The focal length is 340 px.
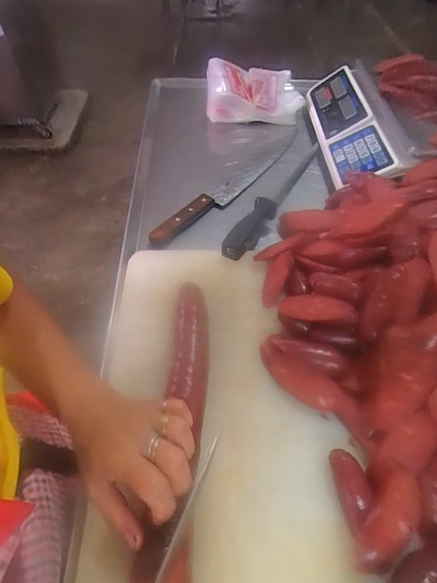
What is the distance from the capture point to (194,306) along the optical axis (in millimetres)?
386

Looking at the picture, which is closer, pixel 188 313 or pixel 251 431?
pixel 251 431

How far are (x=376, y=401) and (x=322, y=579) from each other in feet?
0.520

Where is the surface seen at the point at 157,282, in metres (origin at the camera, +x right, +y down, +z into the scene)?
(-0.080, -0.011, 0.450)

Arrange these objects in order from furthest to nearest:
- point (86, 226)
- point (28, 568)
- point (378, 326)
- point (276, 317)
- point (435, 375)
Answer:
point (86, 226) > point (276, 317) > point (378, 326) > point (435, 375) > point (28, 568)

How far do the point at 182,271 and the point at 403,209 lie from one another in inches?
11.60

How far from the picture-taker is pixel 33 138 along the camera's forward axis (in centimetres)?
201.4

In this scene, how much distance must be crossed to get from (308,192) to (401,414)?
40.7 centimetres

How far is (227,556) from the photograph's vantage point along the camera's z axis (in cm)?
29.0

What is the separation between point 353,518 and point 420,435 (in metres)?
0.099

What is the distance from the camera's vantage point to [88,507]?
296mm

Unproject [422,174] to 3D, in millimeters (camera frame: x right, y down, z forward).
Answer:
(302, -173, 504)

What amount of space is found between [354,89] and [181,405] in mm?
710

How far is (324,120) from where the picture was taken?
0.706m

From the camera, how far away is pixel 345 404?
0.356 meters

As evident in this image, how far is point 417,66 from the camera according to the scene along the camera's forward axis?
0.644 m

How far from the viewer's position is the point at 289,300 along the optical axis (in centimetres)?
41.2

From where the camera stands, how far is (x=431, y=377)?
32.3 cm

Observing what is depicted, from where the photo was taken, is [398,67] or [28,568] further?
[398,67]

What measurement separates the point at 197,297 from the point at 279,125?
51.8 cm

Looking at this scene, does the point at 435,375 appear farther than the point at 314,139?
No

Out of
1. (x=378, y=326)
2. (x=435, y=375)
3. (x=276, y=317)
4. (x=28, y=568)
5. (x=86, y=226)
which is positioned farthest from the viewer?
(x=86, y=226)

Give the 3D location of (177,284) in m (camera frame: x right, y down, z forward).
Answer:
(-0.053, -0.009, 0.443)
